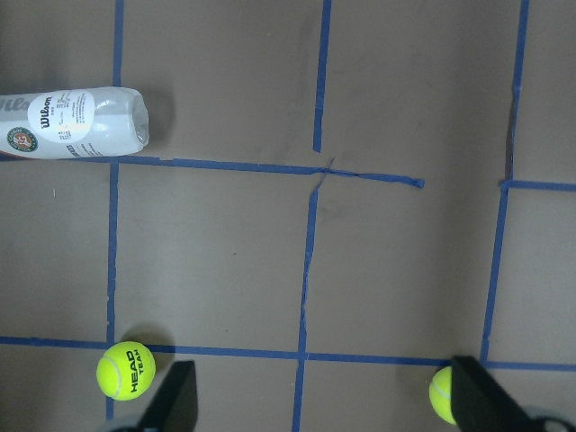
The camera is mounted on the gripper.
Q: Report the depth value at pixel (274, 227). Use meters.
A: 0.520
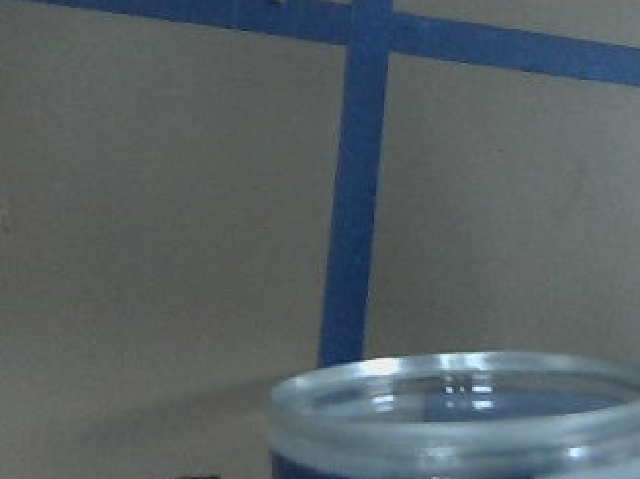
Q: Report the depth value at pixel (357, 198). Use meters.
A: 0.205
